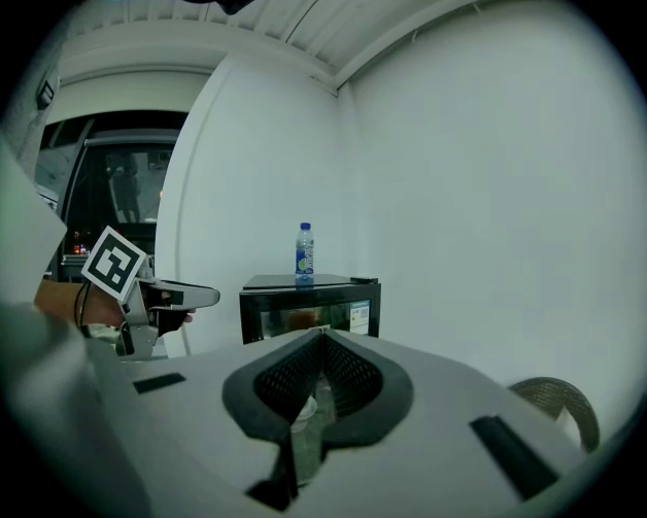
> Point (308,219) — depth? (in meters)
0.864
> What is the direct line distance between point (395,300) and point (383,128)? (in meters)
1.040
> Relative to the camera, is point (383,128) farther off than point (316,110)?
No
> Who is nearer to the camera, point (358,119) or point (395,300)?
point (395,300)
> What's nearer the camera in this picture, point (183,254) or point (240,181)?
point (183,254)
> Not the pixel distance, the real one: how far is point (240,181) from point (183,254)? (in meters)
0.427
